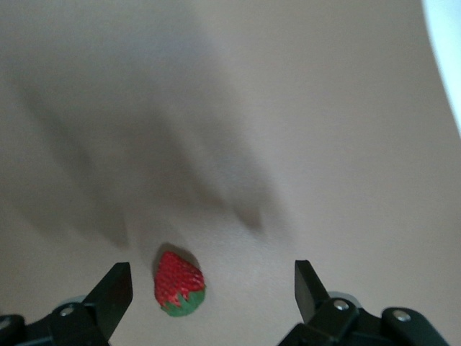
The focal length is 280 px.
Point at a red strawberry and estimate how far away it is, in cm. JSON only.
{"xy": [180, 284], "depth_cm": 16.2}
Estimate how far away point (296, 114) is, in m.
0.184
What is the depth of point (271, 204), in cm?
18.8
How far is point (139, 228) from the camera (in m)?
0.175
